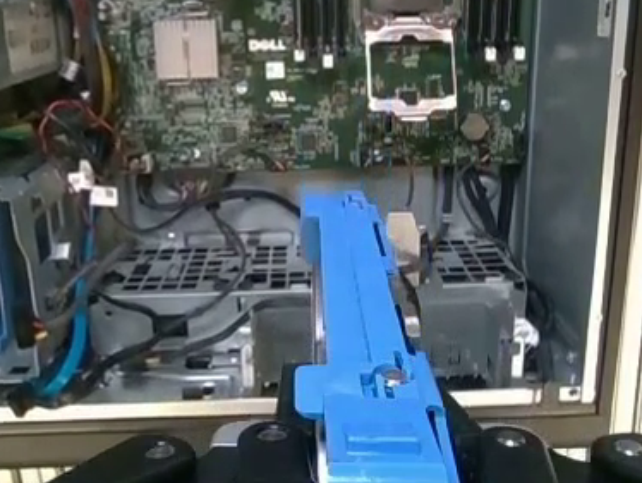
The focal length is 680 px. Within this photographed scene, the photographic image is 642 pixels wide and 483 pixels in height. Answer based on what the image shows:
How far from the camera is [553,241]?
0.473 meters

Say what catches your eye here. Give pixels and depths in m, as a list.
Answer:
- disk [361,361]: 0.141 m

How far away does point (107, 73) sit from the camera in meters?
0.417

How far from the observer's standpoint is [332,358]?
0.142 meters

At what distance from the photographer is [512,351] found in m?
0.422

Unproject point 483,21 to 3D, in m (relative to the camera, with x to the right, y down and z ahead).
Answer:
(0.117, -0.159, 0.481)

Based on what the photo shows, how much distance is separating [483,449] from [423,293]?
1.192 feet

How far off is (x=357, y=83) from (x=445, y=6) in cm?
8.3

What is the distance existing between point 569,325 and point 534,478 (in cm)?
36.0

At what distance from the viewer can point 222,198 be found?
0.517m

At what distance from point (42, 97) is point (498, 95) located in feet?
1.091

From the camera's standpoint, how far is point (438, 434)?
12.2cm

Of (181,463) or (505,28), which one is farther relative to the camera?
(505,28)

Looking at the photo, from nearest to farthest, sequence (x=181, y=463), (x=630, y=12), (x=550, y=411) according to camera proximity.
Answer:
(x=181, y=463)
(x=630, y=12)
(x=550, y=411)

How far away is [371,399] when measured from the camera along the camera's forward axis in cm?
12.2

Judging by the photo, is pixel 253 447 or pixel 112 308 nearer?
pixel 253 447

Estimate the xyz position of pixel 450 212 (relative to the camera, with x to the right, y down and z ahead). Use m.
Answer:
(0.106, -0.024, 0.559)

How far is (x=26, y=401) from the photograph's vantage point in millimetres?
387
